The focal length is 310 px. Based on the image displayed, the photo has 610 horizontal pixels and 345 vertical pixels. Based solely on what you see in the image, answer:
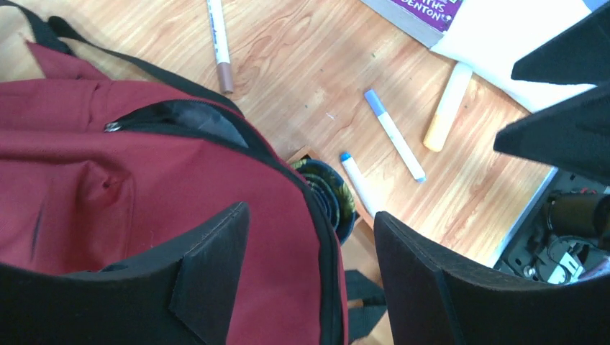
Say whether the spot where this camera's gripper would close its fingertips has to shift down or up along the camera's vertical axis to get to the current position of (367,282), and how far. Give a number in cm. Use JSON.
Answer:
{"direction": "down", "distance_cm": 7.4}

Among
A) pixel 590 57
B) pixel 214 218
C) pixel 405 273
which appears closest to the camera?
pixel 405 273

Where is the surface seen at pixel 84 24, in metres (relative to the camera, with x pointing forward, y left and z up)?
(0.294, 0.217, 0.145)

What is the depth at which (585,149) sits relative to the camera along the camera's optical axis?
136 mm

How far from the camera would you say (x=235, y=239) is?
0.127 meters

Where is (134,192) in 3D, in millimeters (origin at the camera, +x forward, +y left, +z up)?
(235, 135, -13)

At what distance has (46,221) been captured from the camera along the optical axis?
186 mm

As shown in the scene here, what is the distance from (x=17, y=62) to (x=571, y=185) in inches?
25.24

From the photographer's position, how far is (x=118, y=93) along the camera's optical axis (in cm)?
24.3

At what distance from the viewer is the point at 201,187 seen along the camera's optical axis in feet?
0.734

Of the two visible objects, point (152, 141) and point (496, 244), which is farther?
point (496, 244)

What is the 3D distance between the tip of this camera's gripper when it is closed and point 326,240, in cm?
7.6

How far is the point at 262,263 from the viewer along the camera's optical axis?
20.8 centimetres

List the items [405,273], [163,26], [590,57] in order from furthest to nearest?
[163,26] > [590,57] > [405,273]

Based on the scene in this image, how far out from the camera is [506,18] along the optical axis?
0.378 metres

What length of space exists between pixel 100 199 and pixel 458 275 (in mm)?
231

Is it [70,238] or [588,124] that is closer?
[588,124]

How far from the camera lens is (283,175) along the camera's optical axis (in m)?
0.219

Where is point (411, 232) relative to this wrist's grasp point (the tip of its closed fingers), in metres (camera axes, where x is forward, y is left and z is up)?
(-0.039, -0.036, -0.002)

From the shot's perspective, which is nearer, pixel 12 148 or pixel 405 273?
pixel 405 273

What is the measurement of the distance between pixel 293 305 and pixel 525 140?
165mm

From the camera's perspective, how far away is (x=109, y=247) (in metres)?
0.228

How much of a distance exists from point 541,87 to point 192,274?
0.467 m

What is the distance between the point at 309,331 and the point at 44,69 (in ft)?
1.037

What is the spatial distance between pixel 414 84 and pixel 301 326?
0.301 meters

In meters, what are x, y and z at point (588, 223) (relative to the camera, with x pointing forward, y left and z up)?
(0.351, -0.318, -0.055)

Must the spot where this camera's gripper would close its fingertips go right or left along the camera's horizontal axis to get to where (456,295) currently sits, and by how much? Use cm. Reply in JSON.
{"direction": "right", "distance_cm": 3.1}
